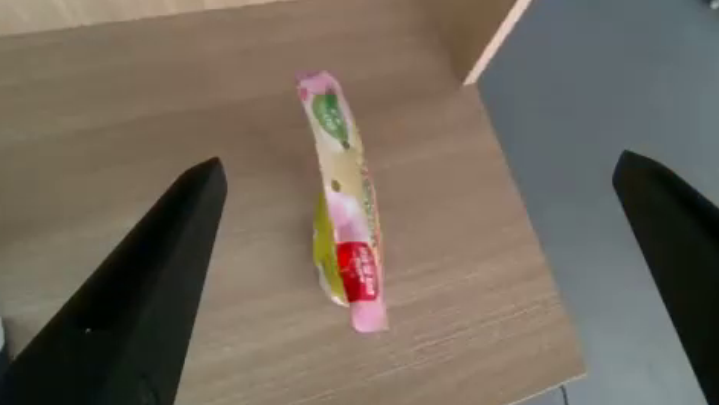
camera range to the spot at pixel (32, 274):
0.42 metres
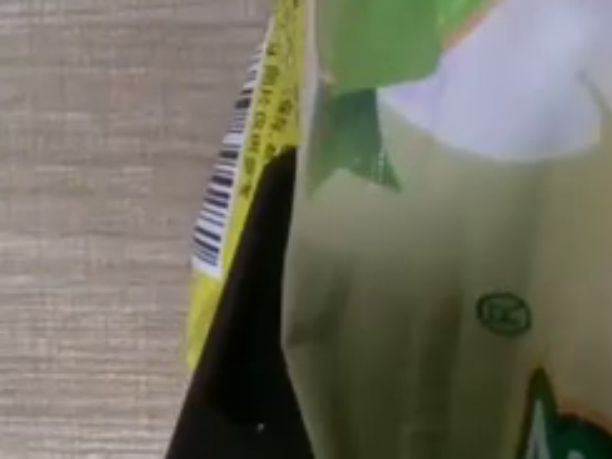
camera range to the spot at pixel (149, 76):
0.18 metres
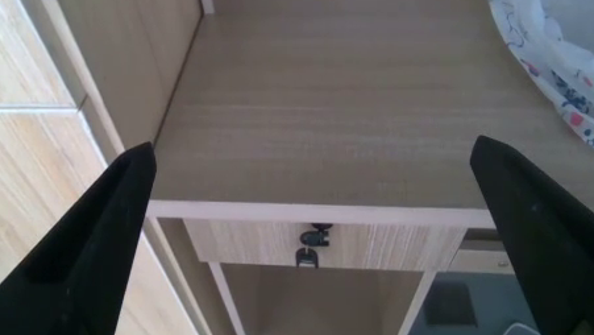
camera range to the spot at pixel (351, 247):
0.47 metres
